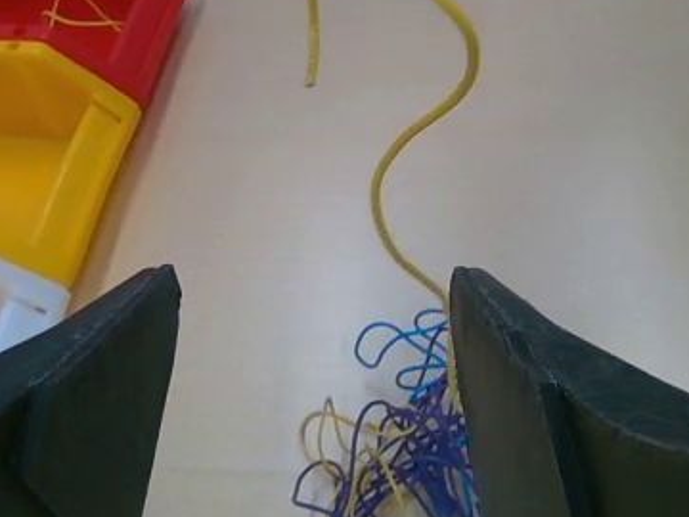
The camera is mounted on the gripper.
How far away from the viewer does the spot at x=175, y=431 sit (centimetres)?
I'd say 36.6 centimetres.

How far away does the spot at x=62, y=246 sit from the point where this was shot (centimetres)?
37.8 centimetres or so.

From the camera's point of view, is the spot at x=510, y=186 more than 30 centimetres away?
yes

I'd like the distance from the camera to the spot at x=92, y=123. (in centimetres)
The camera is 40.7 centimetres from the spot at x=92, y=123.

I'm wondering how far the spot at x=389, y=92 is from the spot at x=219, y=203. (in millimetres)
I get 124 millimetres.

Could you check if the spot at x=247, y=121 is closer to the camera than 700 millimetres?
yes

